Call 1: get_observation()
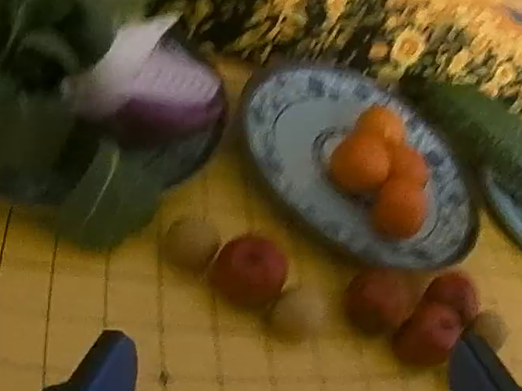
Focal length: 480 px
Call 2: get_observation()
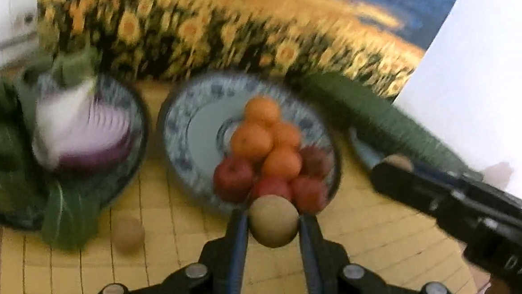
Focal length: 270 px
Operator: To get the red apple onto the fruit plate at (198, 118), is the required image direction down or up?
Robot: up
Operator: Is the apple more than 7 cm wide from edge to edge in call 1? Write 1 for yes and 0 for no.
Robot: 0
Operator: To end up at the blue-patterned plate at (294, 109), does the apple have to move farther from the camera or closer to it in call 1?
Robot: farther
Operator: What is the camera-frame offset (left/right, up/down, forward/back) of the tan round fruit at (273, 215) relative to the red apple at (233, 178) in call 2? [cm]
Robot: 2.7 to the right, then 0.7 down, then 7.6 back
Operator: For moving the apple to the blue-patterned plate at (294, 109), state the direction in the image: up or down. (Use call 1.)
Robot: up
